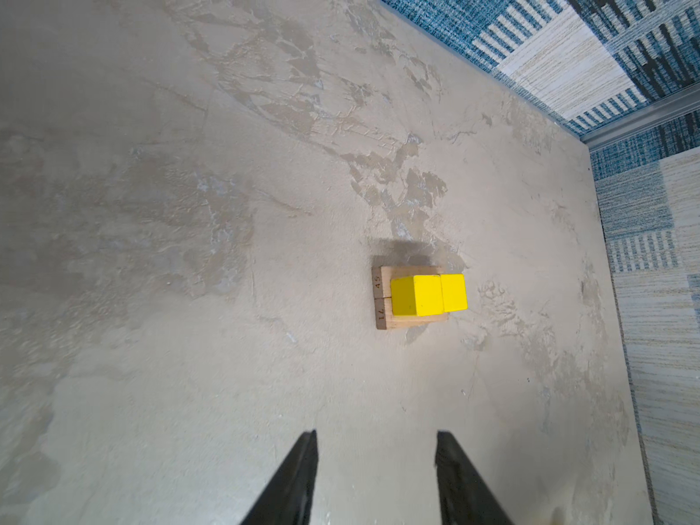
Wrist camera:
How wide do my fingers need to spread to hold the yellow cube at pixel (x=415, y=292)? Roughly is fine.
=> 3 cm
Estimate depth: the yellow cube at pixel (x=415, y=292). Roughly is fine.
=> 23 cm
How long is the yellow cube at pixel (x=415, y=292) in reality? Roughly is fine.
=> 4 cm
